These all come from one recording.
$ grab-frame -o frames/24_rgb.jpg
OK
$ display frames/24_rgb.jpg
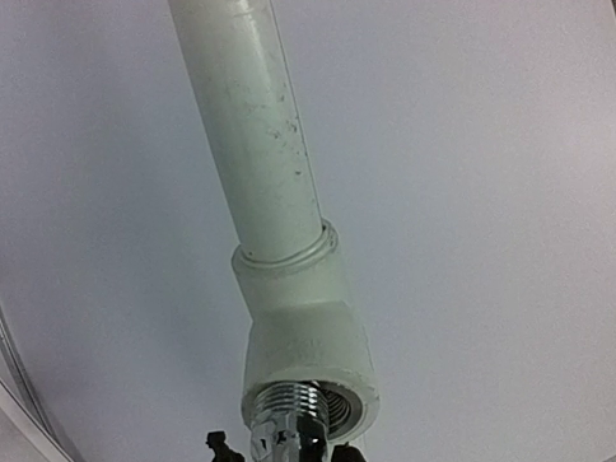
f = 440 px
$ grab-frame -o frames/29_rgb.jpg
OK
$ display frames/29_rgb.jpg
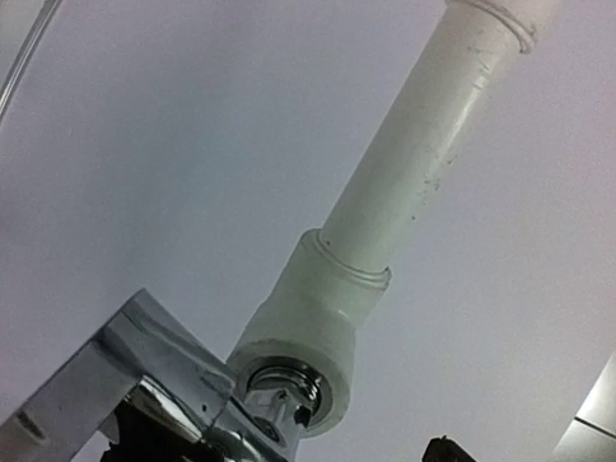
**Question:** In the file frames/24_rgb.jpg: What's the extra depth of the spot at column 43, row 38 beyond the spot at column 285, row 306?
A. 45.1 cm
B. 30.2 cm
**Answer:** B.

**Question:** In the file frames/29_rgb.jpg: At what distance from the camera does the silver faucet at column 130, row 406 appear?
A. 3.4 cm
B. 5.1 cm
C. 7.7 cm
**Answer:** C.

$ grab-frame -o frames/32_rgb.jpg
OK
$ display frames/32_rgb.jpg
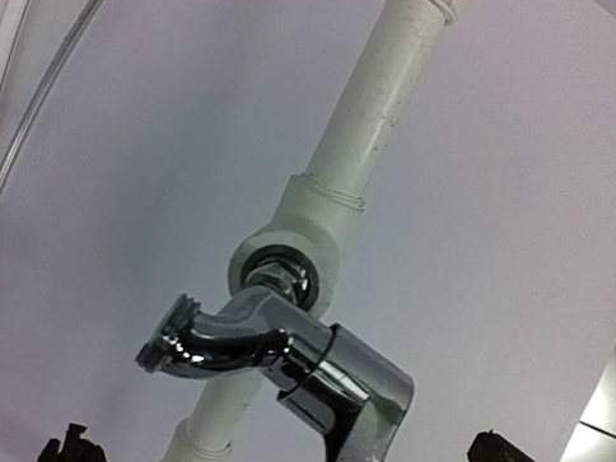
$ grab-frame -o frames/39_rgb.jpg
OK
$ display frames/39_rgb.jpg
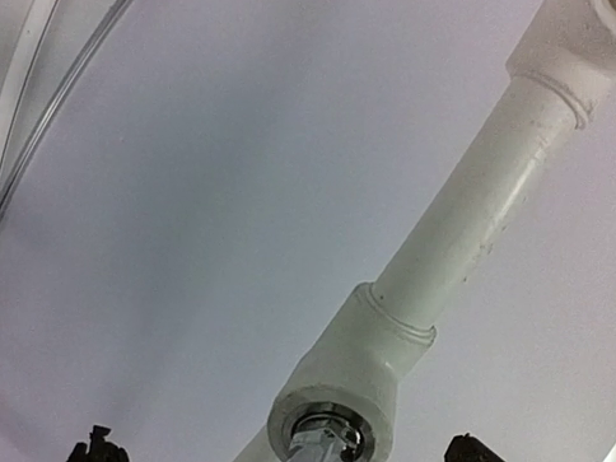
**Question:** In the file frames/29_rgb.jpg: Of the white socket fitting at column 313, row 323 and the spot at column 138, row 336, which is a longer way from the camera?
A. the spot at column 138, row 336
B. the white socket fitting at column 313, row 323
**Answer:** B.

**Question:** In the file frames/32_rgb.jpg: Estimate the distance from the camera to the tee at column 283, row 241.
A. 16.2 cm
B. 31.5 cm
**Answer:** A.

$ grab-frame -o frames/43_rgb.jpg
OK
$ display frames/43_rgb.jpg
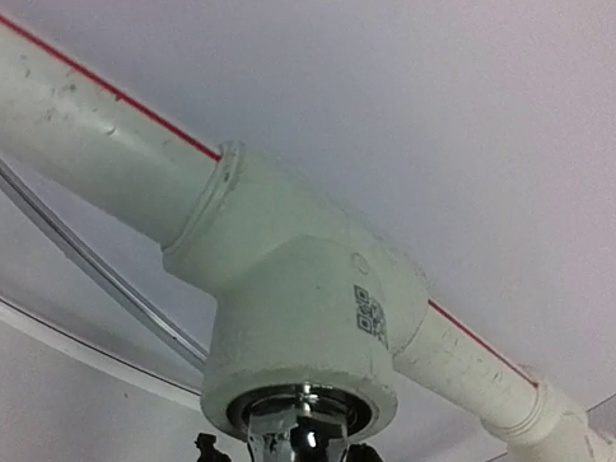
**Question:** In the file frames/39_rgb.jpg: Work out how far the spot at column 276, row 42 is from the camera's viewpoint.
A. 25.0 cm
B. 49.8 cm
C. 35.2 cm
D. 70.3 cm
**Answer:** B.

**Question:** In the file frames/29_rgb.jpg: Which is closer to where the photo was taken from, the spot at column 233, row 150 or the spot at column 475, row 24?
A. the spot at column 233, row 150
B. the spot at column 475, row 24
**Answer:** B.

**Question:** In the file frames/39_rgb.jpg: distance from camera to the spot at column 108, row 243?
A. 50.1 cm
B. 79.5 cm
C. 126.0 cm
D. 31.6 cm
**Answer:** A.

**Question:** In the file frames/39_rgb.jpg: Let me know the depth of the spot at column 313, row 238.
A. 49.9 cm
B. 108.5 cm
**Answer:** A.

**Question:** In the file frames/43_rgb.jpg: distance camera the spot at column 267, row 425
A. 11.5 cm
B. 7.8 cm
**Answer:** B.

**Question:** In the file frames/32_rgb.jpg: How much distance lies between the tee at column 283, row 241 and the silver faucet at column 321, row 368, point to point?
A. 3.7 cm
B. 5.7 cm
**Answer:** B.

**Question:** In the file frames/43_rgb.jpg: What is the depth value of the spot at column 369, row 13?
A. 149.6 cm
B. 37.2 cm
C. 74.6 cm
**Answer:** B.

